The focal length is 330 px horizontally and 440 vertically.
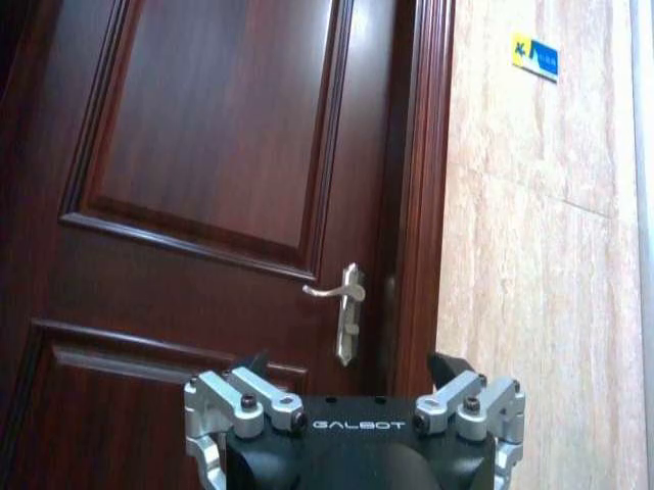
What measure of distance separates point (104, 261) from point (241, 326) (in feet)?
0.795

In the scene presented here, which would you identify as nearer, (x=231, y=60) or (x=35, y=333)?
(x=35, y=333)

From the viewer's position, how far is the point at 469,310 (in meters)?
0.604

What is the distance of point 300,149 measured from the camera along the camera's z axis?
0.671 m

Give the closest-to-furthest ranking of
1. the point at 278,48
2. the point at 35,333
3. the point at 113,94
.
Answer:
the point at 35,333 < the point at 113,94 < the point at 278,48

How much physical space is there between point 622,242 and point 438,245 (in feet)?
1.494

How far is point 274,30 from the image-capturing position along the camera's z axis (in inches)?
27.46

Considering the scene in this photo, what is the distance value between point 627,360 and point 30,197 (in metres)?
1.131

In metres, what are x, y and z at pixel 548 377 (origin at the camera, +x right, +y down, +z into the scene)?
(0.406, 0.181, 0.621)

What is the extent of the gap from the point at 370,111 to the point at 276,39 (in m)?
0.230

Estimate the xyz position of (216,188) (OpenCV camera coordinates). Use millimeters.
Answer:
(-219, -86, 619)

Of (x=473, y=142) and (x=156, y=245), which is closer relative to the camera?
(x=156, y=245)

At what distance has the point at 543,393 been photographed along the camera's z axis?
2.013 ft

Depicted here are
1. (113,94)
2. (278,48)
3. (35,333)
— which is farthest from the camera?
(278,48)

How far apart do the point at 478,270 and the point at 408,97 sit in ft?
0.945

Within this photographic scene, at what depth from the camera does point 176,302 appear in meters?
0.575

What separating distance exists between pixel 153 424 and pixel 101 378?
10.1 centimetres

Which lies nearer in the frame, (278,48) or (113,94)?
(113,94)

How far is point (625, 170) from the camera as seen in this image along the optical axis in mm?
747

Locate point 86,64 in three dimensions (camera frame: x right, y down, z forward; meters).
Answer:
(-0.444, -0.249, 0.588)

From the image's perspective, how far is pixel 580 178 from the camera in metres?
0.711

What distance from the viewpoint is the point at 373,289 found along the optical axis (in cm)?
65.9

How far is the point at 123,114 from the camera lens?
1.948ft
